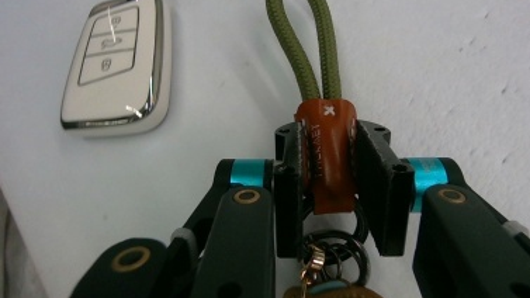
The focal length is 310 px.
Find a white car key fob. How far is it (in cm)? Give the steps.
Pixel: (117, 92)
Edge pixels: (76, 49), (170, 55)
Size in pixels = √((170 − 76)² + (55 − 49)²) = 94 px
Physical size ≈ 3.8 cm
Depth = focal length × physical size / size in pixels = 310 × 3.8 / 94 = 12.5 cm
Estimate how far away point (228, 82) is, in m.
0.14
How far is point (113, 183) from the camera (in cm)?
12.2
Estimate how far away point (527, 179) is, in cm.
12.1
